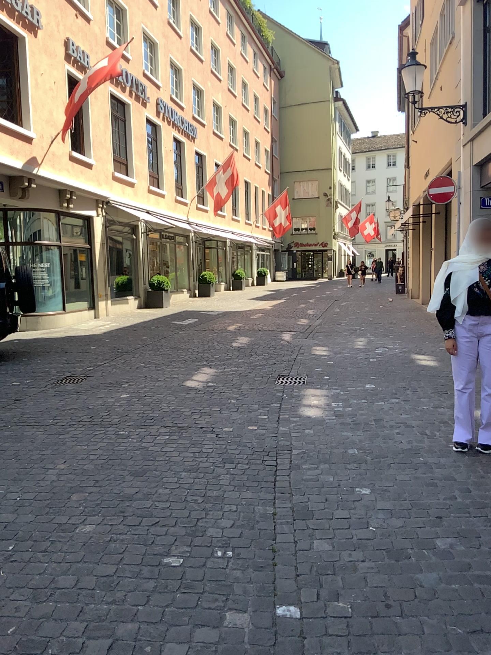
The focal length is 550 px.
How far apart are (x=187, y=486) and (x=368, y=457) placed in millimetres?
1319

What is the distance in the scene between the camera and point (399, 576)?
7.84 feet

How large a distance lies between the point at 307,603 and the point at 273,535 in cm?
60

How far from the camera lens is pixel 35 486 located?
3439 mm

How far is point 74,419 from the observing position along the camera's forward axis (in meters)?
4.97

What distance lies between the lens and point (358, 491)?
332cm

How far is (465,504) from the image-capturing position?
308 cm

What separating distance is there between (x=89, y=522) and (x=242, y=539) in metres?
0.84

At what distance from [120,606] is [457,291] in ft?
9.55

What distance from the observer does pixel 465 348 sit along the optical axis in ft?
12.5

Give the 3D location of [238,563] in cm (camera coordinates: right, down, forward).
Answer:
(-4, 110, 254)

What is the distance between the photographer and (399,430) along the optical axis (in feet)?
14.6

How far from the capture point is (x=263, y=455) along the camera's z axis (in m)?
3.99

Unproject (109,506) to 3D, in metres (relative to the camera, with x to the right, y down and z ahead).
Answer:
(-0.78, 1.03, 3.12)

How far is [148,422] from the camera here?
15.9 feet

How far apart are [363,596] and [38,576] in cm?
141

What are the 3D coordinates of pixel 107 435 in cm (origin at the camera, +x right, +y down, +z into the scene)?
(-114, 90, 449)
